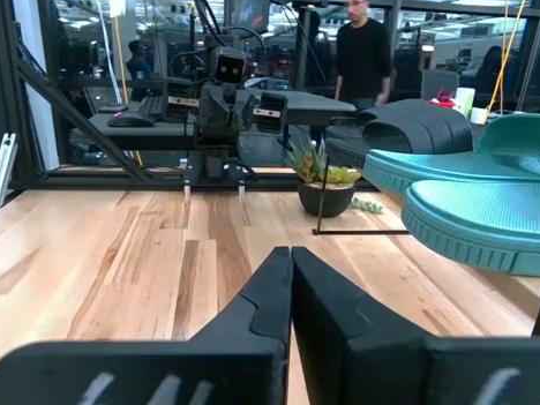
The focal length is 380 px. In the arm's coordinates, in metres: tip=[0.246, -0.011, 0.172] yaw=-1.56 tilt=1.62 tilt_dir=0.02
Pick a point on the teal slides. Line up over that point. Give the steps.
Teal slides: pixel (507, 187)
Going straight down, the gripper lands: below the picture
Gap right in the picture: about 0.151 m
Gap up in the picture: about 0.135 m
Picture right, in the arm's axes = (cos(yaw), sin(yaw)) = (cos(-1.56), sin(-1.56)) = (0.011, -1.000)
Picture up, in the arm's axes = (-sin(yaw), cos(yaw)) = (1.000, 0.011)
Move = gap right * picture right + gap up * picture up = 0.151 * (0.011, -1.000) + 0.135 * (1.000, 0.011) = (0.137, -0.150) m
Target = tip + move = (0.246, -0.011) + (0.137, -0.150) = (0.383, -0.161) m
Length of the move = sqrt(0.137^2 + (-0.150)^2) = 0.203 m
Lined up before moving (within 0.02 m)? 0.203 >= 0.02, so no
